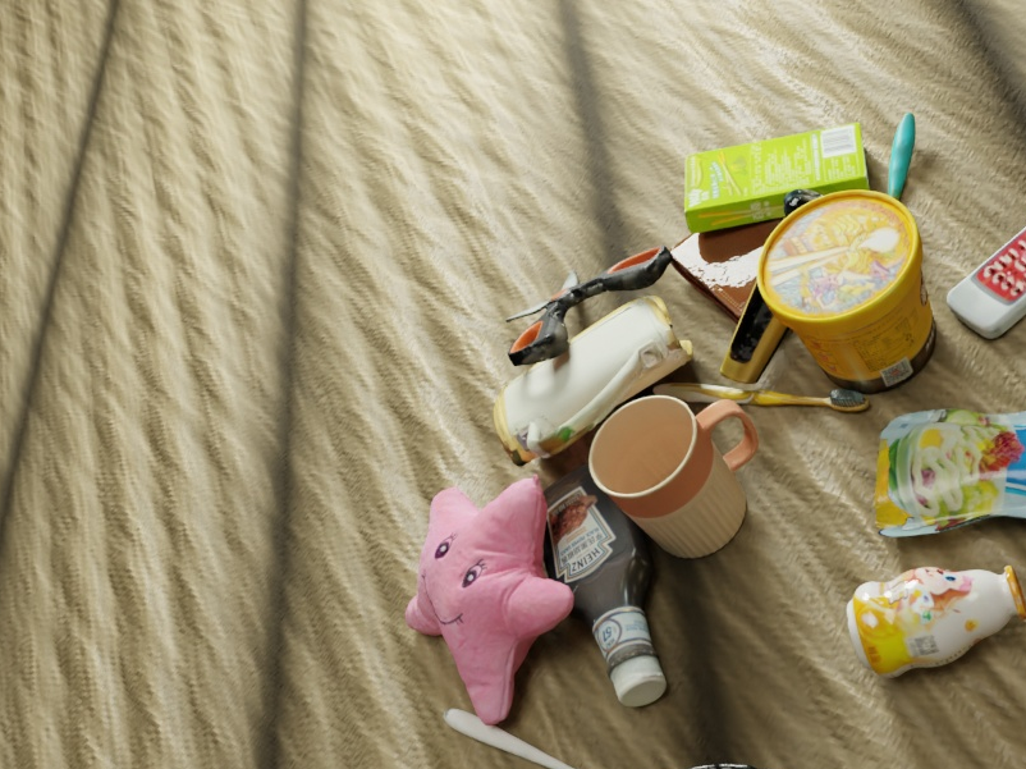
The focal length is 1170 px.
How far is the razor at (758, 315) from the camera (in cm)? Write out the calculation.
Opposite edges: (813, 190), (741, 383)
Actual span parallel to the image plane ~ 16.2 cm
Span in pixels = sqrt((813 - 741)**2 + (383 - 190)**2) = 206 px
Depth = focal length * actual span / span in pixels = 1170 * 16.2 / 206 = 92.0 cm
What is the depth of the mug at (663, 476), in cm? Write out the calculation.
Opposite edges: (589, 448), (757, 448)
Actual span parallel to the image plane ~ 12.3 cm
Span in pixels = 757 - 589 = 168 px
Depth = focal length * actual span / span in pixels = 1170 * 12.3 / 168 = 85.7 cm
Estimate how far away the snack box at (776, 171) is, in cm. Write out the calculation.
Opposite edges: (684, 197), (866, 163)
Actual span parallel to the image plane ~ 15.9 cm
Span in pixels = sqrt((866 - 684)**2 + (197 - 163)**2) = 185 px
Depth = focal length * actual span / span in pixels = 1170 * 15.9 / 185 = 100.6 cm
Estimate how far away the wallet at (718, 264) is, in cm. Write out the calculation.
Opposite edges: (774, 219), (736, 321)
Actual span parallel to the image plane ~ 9.2 cm
Span in pixels = sqrt((774 - 736)**2 + (321 - 219)**2) = 109 px
Depth = focal length * actual span / span in pixels = 1170 * 9.2 / 109 = 98.8 cm
